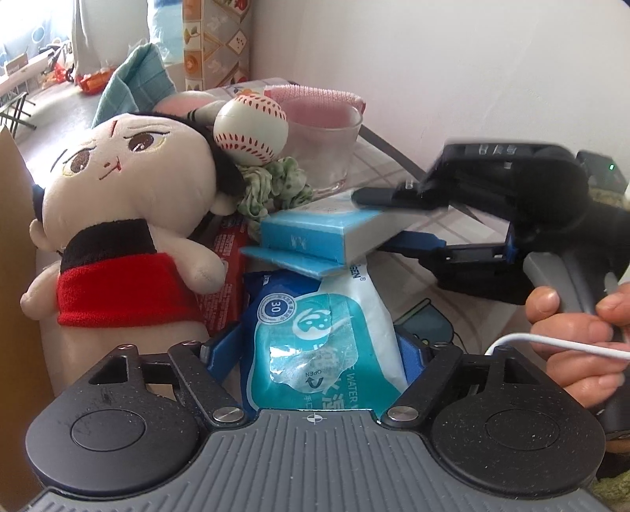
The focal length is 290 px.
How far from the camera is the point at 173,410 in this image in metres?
0.058

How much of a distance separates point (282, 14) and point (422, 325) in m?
0.783

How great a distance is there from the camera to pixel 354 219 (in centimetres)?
15.8

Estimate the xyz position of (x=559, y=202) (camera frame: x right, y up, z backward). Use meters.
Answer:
(0.117, 0.027, -0.105)

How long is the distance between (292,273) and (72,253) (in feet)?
0.389

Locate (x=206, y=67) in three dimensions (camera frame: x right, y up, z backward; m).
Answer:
(-0.309, 0.536, -0.659)

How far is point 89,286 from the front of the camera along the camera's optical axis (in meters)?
0.110

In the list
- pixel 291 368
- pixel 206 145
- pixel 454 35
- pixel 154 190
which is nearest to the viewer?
pixel 291 368

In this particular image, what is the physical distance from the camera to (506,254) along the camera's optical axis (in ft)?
0.502

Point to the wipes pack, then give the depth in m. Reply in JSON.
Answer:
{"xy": [327, 334], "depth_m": 0.122}

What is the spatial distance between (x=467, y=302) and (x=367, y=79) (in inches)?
19.15

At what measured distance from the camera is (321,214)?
0.177 meters

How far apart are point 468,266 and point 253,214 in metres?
0.144

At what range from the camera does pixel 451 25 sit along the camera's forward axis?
0.308 m

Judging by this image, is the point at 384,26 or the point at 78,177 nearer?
the point at 78,177

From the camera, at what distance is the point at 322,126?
22.5cm

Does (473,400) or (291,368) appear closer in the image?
(473,400)

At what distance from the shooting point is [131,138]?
0.134 meters

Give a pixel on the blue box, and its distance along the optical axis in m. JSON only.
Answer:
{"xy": [327, 232], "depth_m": 0.151}
